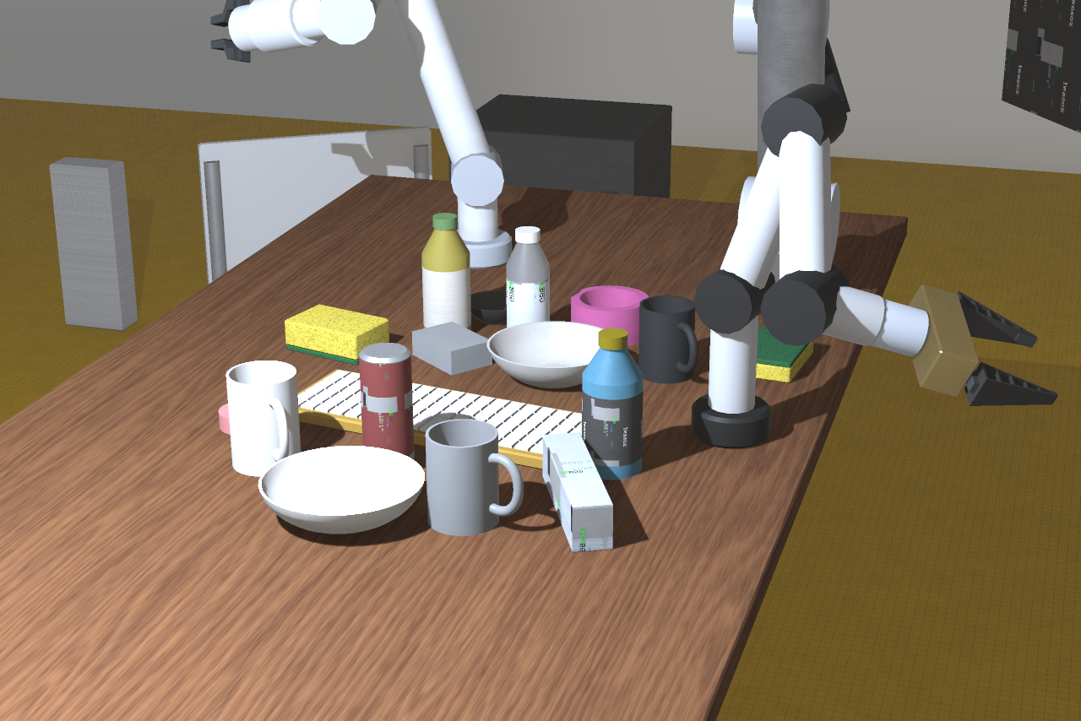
(1) Compute the depth of the bowl at pixel (x=341, y=488) in camera coordinates.
Solution: 1.83 m
(2) Estimate how far the point at (x=837, y=343) lies from the mug at pixel (x=667, y=339) in the physical scene.
Solution: 0.26 m
(3) How far do you reckon the bowl at pixel (x=341, y=488) is from the bottle at pixel (x=527, y=279)?
Solution: 0.46 m
(4) What is the depth value of the point at (x=89, y=110)?
Solution: 7.15 m
(5) please estimate depth for the mug at pixel (x=667, y=339)
Solution: 2.10 m
(6) Kindly provide the distance between the point at (x=575, y=304) and the point at (x=1065, y=372).
Solution: 2.56 m
(7) In this photo, does the bottle at pixel (x=527, y=279) lie less than 3 m from the point the shot was taken from?
Solution: yes
